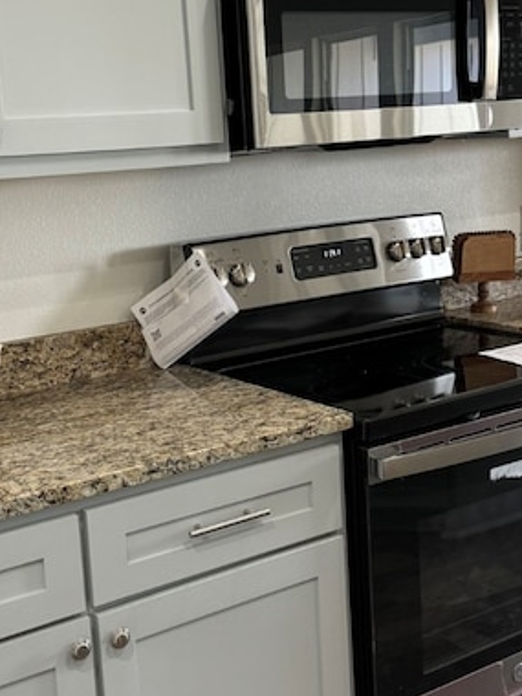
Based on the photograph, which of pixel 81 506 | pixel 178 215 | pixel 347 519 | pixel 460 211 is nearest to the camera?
pixel 81 506

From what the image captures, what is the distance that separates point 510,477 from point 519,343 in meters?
0.38

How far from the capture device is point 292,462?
1.77 m

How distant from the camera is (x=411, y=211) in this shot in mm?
2627

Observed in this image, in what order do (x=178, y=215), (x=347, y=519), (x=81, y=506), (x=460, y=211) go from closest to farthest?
(x=81, y=506) < (x=347, y=519) < (x=178, y=215) < (x=460, y=211)

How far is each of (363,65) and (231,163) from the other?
38 centimetres

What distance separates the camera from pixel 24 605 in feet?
5.04

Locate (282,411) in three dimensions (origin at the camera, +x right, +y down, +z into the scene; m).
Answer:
(0.04, 0.11, 1.83)

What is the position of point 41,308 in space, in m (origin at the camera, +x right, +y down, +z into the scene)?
(-0.43, -0.08, 2.12)

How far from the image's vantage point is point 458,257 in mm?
2580

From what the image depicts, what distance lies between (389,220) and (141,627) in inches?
45.7

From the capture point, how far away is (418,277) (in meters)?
2.48

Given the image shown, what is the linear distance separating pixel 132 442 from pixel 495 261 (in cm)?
121

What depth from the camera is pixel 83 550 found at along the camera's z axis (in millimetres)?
1578

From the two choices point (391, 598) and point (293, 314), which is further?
point (293, 314)

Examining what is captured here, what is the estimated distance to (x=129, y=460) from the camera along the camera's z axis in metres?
1.62

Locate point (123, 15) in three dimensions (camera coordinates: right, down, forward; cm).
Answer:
(-24, -57, 185)

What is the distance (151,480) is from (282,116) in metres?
0.75

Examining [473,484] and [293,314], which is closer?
[473,484]

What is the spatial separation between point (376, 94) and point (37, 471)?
101cm

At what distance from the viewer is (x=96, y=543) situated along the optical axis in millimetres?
1585

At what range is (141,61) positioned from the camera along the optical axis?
6.17 ft

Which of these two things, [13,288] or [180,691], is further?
[13,288]
